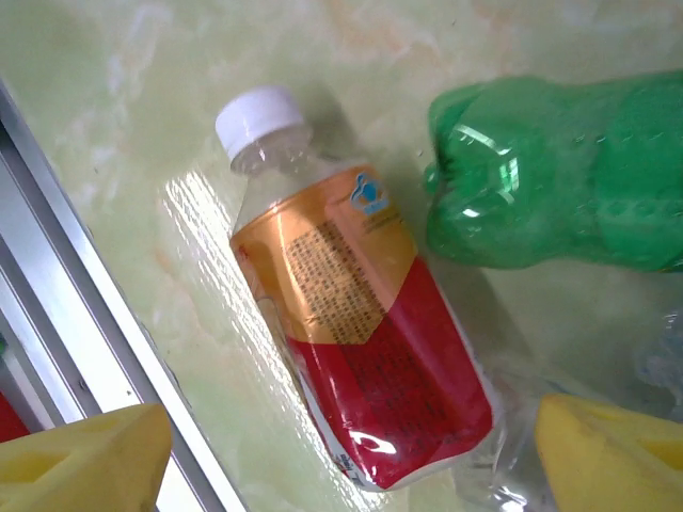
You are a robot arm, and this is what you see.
If the camera were pointing due north, would the amber bottle located at (x=363, y=341) be west or east of the green bottle located at (x=566, y=204)? west
If I crop a thin strip at a time from the left side, which of the amber bottle located at (x=363, y=341) or the metal rail located at (x=64, y=309) stays in the picture longer? the amber bottle
Suppose the photo is turned upside down. Does the green bottle located at (x=566, y=204) end up nearer the top than the amber bottle located at (x=363, y=341)? no
Where, left or right, would the green bottle located at (x=566, y=204) be in a left-right mirrored copy of the picture? left
Going to the metal rail located at (x=64, y=309) and then back again, does the gripper move leftward first, in the camera's view? yes
If the arm drove the camera straight at either of the metal rail located at (x=64, y=309) or the amber bottle located at (x=363, y=341) at the same speed, which would leave more time to stop before impact? the metal rail
